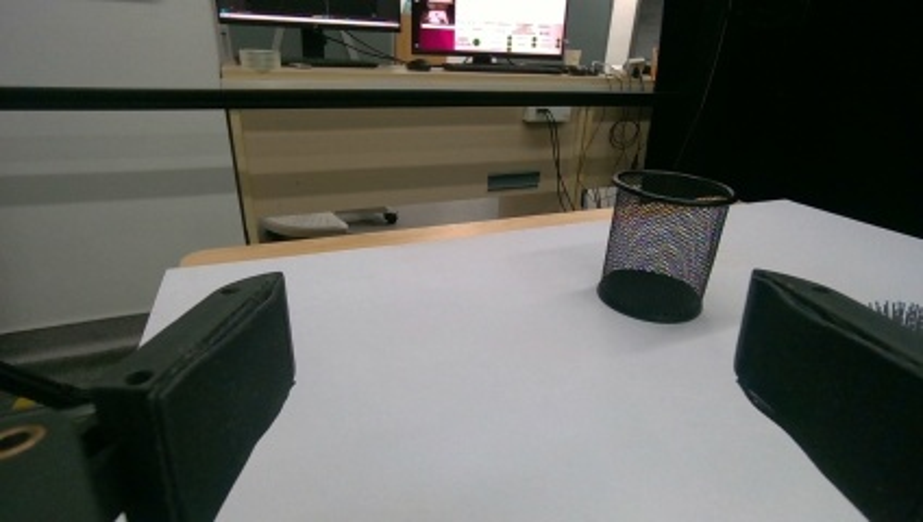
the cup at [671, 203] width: 2.9in.
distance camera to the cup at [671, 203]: 12.6in.
